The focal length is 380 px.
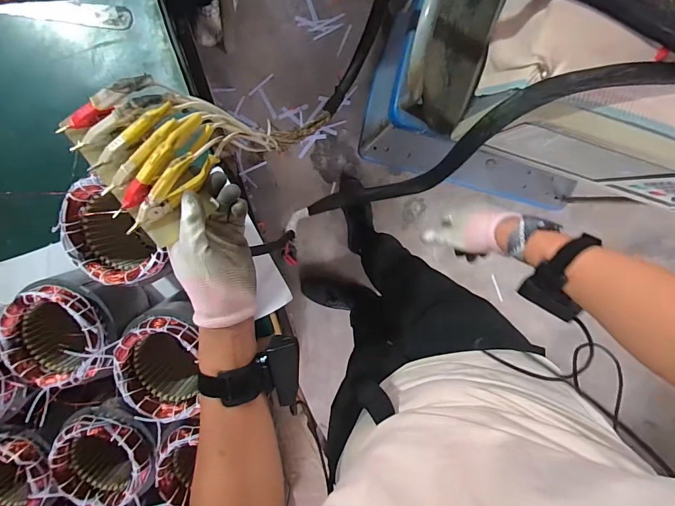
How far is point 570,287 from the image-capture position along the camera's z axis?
43.2cm

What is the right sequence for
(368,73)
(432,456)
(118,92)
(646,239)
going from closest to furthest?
1. (432,456)
2. (118,92)
3. (368,73)
4. (646,239)

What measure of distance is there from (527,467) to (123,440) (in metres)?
0.510

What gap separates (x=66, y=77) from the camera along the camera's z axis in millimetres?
641

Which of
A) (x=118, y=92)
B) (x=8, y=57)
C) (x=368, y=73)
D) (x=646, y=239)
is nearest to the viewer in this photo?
(x=118, y=92)

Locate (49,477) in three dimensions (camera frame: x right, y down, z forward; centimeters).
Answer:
(-44.2, 34.4, 53.9)

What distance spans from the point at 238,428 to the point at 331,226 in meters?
1.047

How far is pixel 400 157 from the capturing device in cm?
123.8

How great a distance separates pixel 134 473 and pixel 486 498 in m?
0.493

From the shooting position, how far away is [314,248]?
1.375 m

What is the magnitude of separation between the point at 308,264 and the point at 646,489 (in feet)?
3.901

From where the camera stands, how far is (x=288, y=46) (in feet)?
4.329

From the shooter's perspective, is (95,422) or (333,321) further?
(333,321)

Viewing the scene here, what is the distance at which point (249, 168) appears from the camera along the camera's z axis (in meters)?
1.320

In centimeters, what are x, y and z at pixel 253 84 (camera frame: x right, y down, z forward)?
(-29.9, -58.3, 130.8)

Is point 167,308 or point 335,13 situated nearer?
point 167,308

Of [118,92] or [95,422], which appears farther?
[95,422]

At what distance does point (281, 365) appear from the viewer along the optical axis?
38.9 centimetres

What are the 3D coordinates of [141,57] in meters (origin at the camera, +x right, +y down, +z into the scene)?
(-0.308, -0.305, 0.576)

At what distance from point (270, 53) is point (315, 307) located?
0.914 meters

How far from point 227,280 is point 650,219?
166.9 centimetres

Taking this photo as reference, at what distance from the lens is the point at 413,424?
363 mm

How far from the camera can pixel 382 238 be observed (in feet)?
4.035
